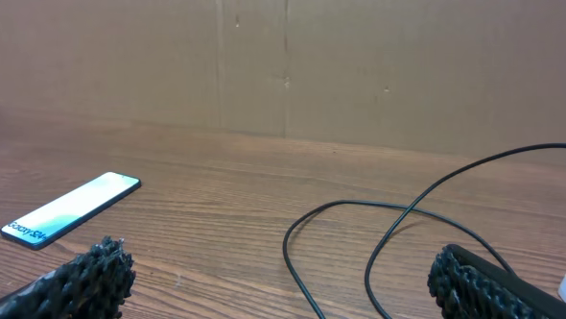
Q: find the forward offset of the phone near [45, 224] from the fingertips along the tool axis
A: 9.2 inches
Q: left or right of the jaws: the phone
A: Left
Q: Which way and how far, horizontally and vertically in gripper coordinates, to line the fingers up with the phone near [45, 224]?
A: Left by 12.0 inches, down by 7.0 inches
